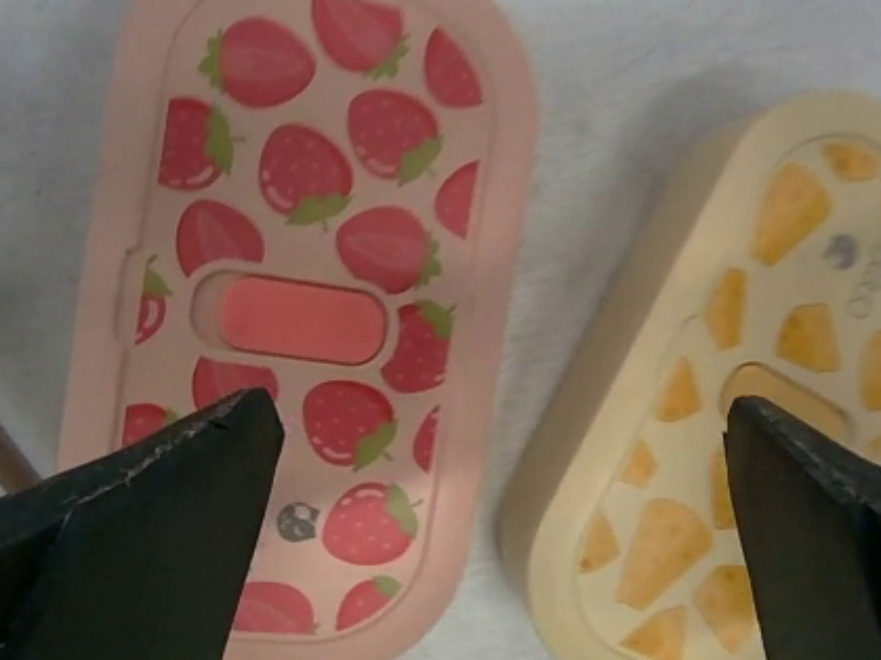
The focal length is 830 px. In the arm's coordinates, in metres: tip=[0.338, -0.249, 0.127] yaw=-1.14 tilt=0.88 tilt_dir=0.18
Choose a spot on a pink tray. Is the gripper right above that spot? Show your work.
Pink tray: pixel (320, 133)
Spot straight below the gripper: (434, 375)
Offset right in the picture: about -0.028 m
Offset up in the picture: about 0.060 m
Picture right, in the arm's axes = (cos(yaw), sin(yaw)) = (cos(-1.14), sin(-1.14)) = (0.418, -0.909)
Picture up, in the arm's axes = (-sin(yaw), cos(yaw)) = (0.909, 0.418)
Move = offset right * picture right + offset up * picture up = -0.028 * (0.418, -0.909) + 0.060 * (0.909, 0.418) = (0.043, 0.051) m
Target = tip + move = (0.338, -0.249) + (0.043, 0.051) = (0.381, -0.198) m
Distance to move = sqrt(0.043^2 + 0.051^2) = 0.067 m
Lined up (within 0.02 m)? 0.067 >= 0.02, so no
